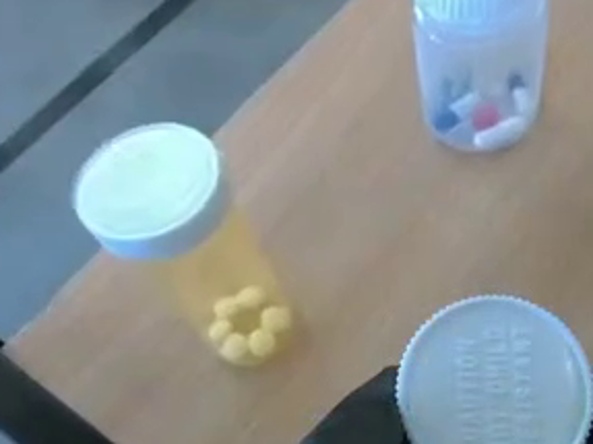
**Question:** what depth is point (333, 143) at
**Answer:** Maybe 0.203m.

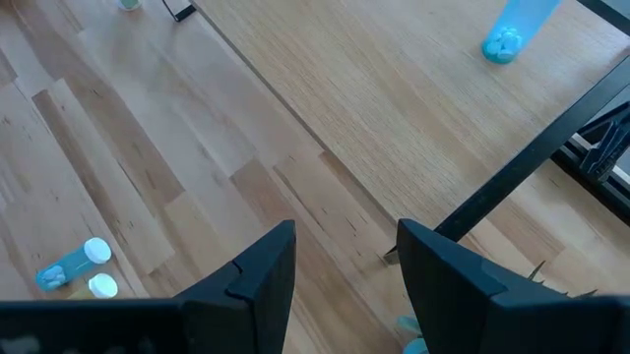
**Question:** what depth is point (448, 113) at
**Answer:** Maybe 0.196m.

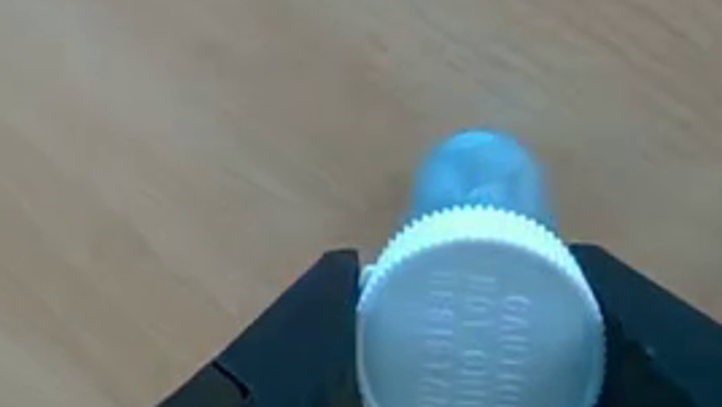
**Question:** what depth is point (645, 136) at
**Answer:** Maybe 0.151m.

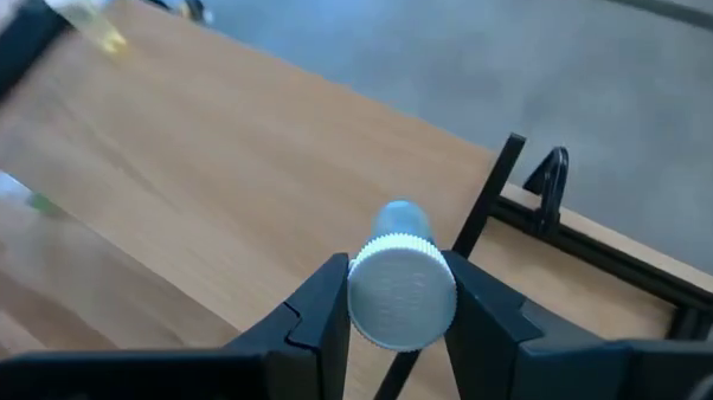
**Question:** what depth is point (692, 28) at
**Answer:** Maybe 1.367m.

